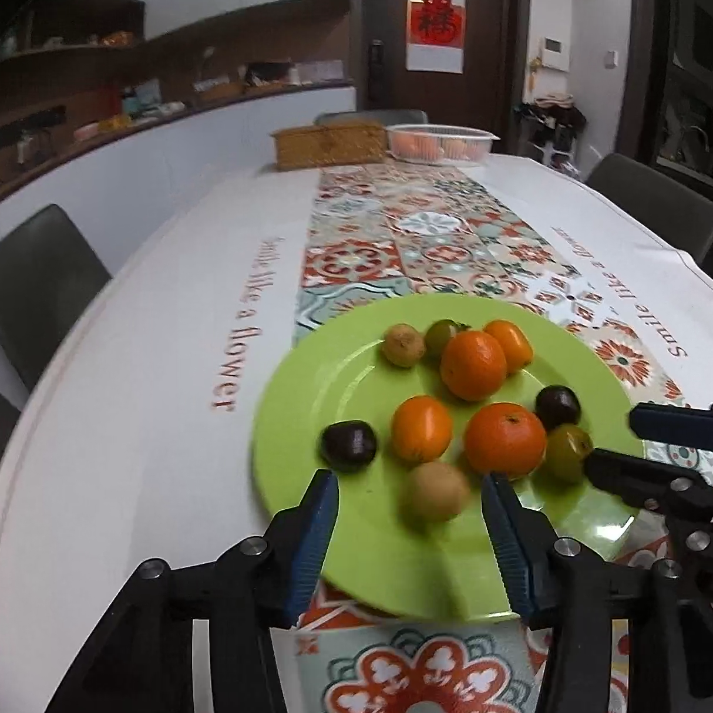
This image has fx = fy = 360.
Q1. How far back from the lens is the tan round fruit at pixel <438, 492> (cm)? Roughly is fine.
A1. 15 centimeters.

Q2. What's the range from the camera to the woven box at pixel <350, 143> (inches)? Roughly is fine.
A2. 26 inches.

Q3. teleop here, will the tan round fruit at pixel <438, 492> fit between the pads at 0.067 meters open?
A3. Yes.

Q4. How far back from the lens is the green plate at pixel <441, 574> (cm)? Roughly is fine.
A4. 14 centimeters.

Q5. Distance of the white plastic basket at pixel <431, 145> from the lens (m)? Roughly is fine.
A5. 0.67 meters.

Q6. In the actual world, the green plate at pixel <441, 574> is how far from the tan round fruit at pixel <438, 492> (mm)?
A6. 36 millimeters.

